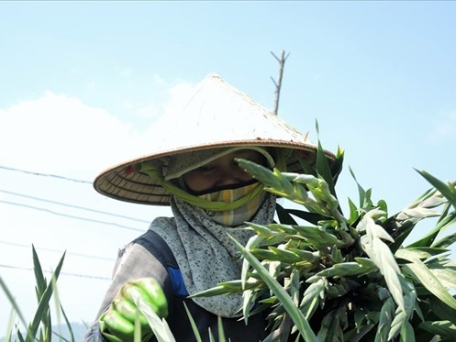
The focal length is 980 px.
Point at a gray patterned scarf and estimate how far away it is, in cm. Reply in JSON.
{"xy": [208, 250], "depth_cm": 170.6}
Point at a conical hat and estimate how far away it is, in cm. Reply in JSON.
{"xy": [205, 133], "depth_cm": 166.0}
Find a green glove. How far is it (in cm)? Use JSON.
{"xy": [130, 312], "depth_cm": 136.9}
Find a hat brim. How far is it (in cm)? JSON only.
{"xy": [157, 194], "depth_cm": 198.0}
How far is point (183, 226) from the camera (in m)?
1.734
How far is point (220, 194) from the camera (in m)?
1.724
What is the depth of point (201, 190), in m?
1.729
